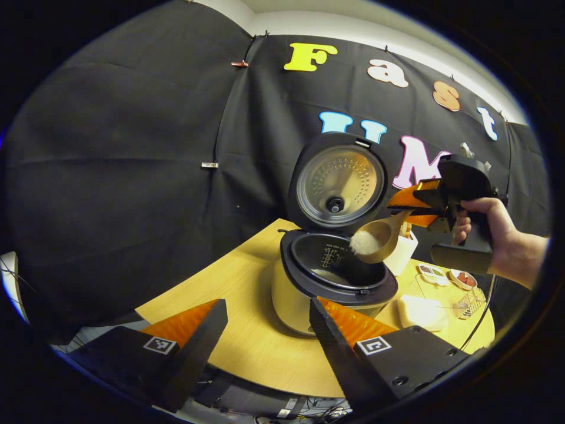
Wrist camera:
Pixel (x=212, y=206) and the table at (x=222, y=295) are 26 inches apart.
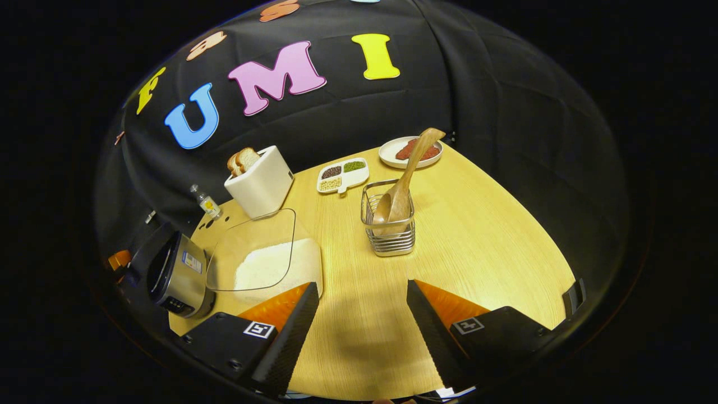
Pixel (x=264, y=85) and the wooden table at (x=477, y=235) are 34 inches apart.
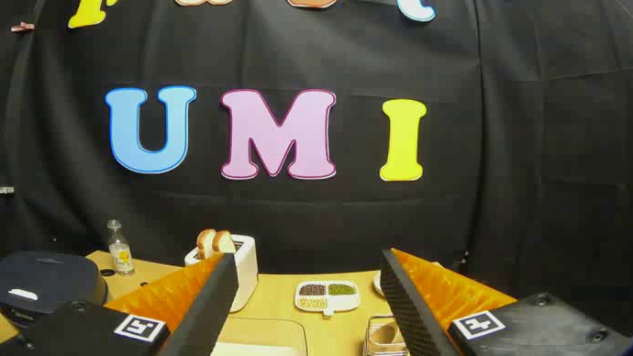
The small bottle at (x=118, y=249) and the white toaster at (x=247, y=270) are 15 inches apart.
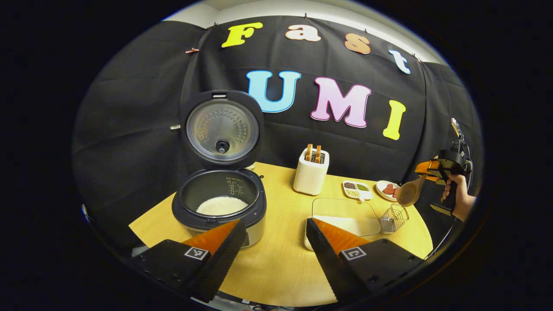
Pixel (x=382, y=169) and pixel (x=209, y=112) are 39 inches apart.
